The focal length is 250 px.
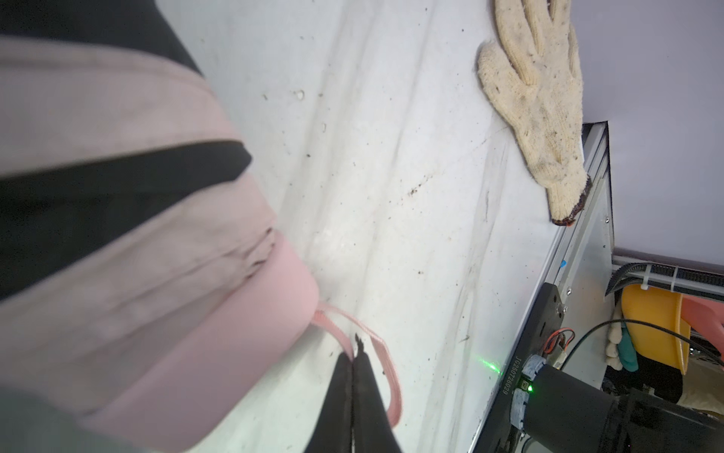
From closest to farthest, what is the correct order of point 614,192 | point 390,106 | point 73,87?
point 73,87 < point 390,106 < point 614,192

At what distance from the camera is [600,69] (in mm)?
281

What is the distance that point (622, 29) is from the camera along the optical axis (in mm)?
249

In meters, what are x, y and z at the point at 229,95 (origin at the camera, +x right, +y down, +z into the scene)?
(-0.038, -0.036, 0.076)

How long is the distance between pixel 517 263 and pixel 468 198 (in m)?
0.102

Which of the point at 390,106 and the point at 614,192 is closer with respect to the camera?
the point at 390,106

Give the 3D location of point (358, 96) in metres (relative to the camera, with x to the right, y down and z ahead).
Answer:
(0.001, -0.048, 0.102)

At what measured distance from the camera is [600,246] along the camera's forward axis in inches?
15.00

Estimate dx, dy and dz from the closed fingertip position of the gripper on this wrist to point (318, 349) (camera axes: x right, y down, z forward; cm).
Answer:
(-1.6, -0.1, 1.2)

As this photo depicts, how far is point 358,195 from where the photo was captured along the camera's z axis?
4.27 inches

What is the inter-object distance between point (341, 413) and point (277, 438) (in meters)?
0.056

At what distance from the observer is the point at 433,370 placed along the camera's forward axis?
16.0 cm

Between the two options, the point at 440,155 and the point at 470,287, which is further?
the point at 470,287

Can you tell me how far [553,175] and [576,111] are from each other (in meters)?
0.074

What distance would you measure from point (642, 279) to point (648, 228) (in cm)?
9.4

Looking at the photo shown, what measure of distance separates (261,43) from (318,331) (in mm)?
99

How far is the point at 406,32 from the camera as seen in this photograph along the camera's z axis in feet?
0.370

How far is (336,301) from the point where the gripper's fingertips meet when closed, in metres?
0.025

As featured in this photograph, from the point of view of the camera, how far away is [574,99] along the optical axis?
0.745ft

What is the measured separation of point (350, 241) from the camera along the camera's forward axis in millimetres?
109

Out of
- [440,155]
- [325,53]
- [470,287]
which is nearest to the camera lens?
[325,53]

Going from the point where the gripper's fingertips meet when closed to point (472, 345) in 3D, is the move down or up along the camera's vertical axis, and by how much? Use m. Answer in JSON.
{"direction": "down", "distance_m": 0.034}

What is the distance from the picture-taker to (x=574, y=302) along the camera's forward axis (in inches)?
13.34

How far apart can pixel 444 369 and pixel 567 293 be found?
0.240 meters

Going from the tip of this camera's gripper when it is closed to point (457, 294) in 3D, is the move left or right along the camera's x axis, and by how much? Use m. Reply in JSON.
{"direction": "right", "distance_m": 0.066}

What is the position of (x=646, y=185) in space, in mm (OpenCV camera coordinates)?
(404, -49, 353)

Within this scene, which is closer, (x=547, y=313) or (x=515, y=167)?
(x=515, y=167)
